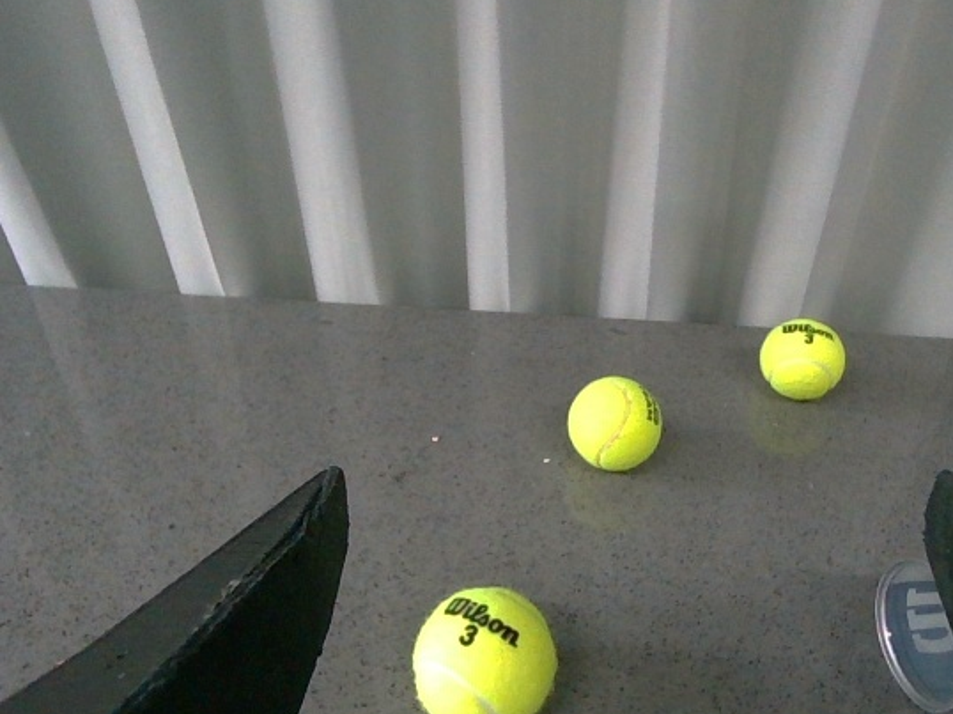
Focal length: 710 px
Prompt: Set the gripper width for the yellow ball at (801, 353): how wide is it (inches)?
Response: Around 2.6 in, I'd say.

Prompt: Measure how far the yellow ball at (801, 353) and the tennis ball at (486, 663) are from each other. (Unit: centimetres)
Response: About 37.3 cm.

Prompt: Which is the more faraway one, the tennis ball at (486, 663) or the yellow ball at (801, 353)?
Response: The yellow ball, I'd say.

